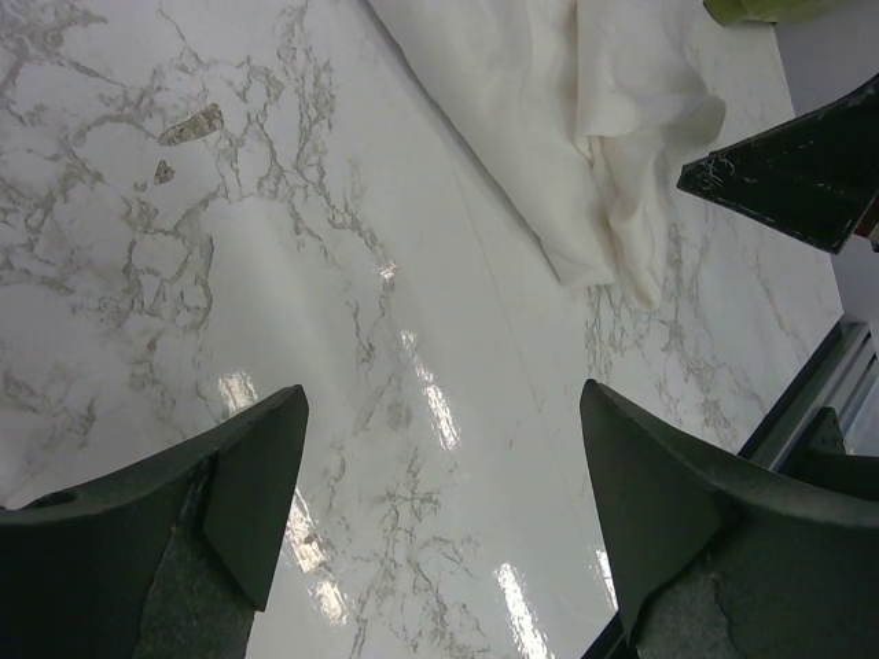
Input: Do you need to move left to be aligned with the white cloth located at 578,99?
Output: No
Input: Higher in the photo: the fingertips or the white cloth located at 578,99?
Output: In the photo, the white cloth located at 578,99 appears higher than the fingertips.
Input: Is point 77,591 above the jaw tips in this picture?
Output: No.
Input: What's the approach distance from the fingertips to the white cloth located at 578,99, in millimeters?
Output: The white cloth located at 578,99: 176 mm.
